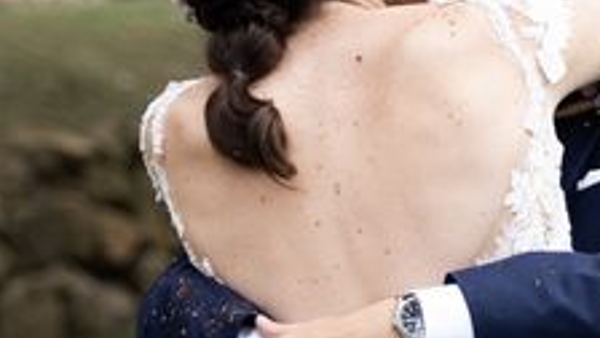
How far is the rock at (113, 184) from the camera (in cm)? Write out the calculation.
Endpoints: (79, 182), (153, 192)
Real size ~ 35.3 cm
Apparent size = sqrt((153 - 79)**2 + (192 - 182)**2) = 75 px
Focal length ~ 2980 px
Distance from the camera = focal length * real size / apparent size = 2980 * 35.3 / 75 = 1402.6 cm
